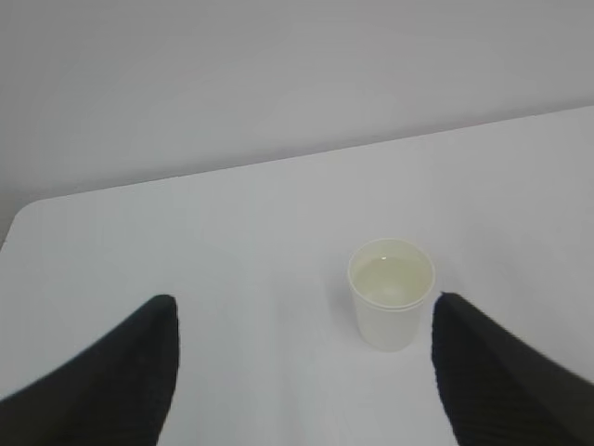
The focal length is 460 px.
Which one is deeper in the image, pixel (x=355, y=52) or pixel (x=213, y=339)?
Pixel (x=355, y=52).
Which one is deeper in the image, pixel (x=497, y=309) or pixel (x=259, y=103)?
Pixel (x=259, y=103).
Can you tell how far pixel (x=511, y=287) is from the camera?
461 mm.
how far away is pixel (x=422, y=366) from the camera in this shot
409 mm.
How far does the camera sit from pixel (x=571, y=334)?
420 mm.
